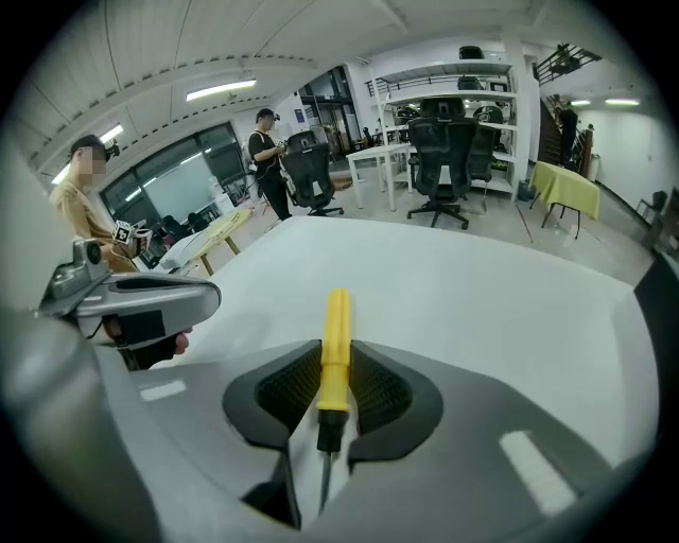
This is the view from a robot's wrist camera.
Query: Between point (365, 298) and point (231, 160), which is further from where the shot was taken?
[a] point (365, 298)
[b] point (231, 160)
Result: b
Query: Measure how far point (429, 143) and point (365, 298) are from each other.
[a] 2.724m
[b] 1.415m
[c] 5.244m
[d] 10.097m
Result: b
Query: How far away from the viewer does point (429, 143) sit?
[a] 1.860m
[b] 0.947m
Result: b
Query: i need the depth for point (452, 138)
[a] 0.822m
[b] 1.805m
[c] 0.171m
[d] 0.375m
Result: a
